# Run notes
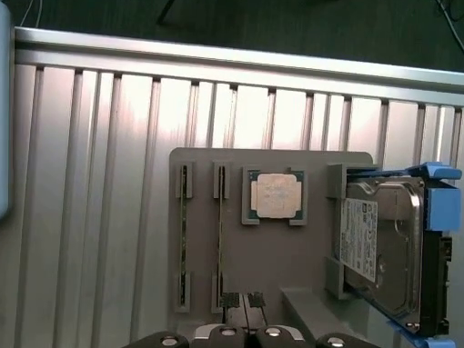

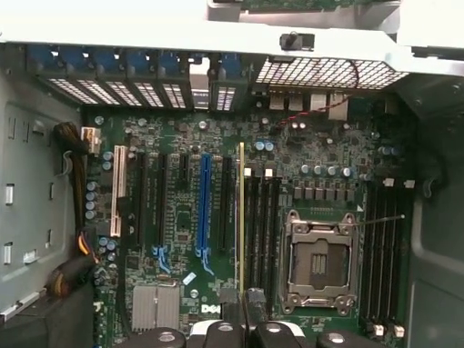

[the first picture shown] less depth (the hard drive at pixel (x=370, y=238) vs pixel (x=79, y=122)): The hard drive at pixel (x=370, y=238).
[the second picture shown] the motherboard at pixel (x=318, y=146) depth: 35.5 centimeters.
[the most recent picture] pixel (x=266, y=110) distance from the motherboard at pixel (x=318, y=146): 6.3 centimeters.
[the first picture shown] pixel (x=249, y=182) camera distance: 35.3 centimeters.
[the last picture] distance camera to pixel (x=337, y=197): 35.2 centimeters.
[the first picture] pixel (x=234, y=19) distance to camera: 120.2 centimeters.
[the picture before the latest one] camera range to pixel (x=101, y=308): 35.7 centimeters.
